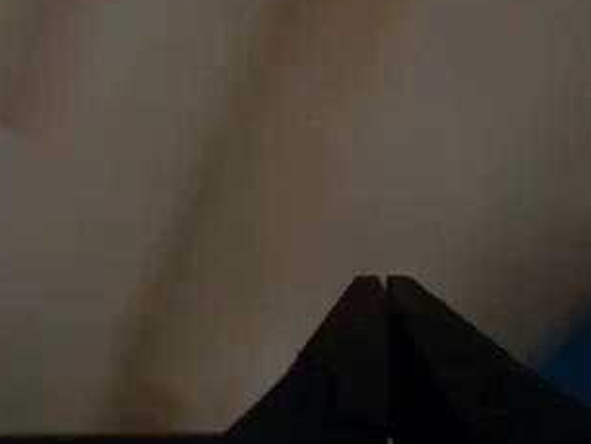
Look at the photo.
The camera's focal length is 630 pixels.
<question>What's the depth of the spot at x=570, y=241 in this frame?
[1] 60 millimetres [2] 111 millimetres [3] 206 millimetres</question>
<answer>[3] 206 millimetres</answer>
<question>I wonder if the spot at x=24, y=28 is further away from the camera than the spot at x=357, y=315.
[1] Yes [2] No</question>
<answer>[1] Yes</answer>
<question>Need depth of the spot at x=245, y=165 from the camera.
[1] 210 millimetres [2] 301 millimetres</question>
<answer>[1] 210 millimetres</answer>
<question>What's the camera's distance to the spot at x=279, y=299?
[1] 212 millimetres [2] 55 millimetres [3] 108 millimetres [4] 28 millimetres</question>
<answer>[1] 212 millimetres</answer>
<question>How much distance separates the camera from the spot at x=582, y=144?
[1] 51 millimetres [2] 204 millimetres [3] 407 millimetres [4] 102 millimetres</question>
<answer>[2] 204 millimetres</answer>
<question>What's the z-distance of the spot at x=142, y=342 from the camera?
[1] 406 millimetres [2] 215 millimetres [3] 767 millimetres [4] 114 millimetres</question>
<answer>[2] 215 millimetres</answer>
